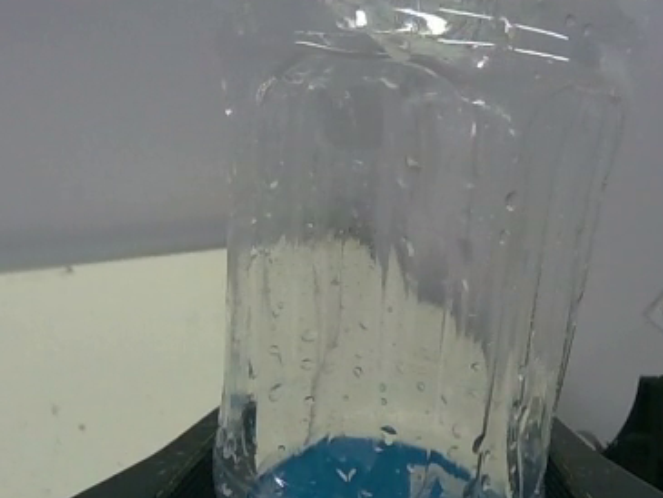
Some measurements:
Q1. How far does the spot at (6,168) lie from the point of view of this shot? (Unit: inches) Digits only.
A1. 27.5

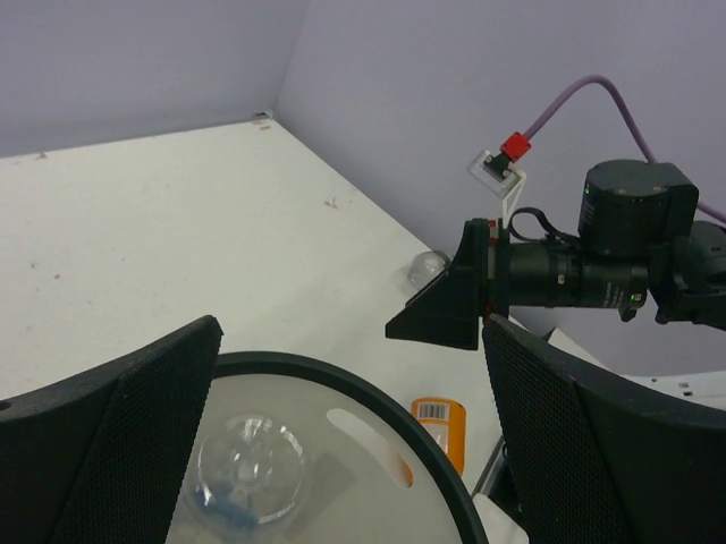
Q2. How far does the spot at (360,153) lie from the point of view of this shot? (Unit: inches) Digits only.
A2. 35.0

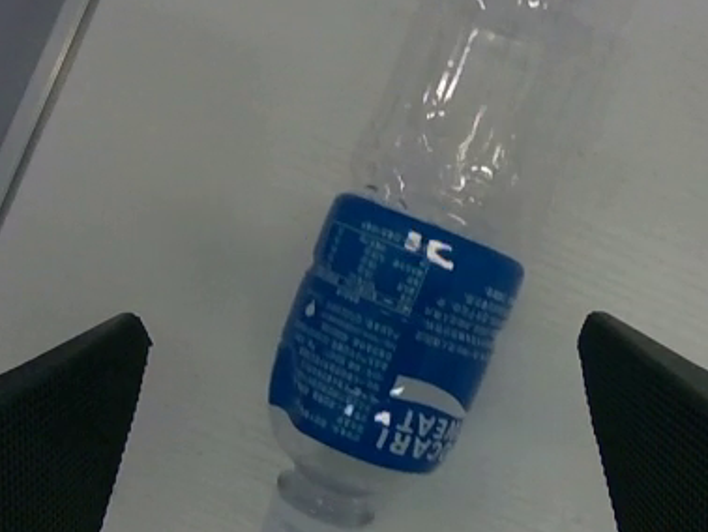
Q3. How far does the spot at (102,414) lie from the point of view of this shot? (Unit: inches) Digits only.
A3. 5.6

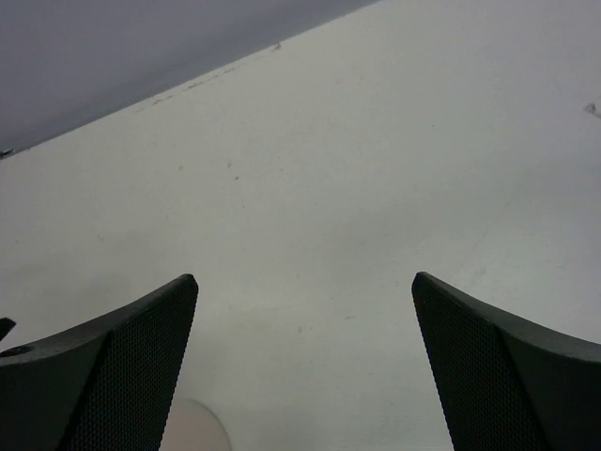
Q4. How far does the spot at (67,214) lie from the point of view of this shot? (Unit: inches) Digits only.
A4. 25.5

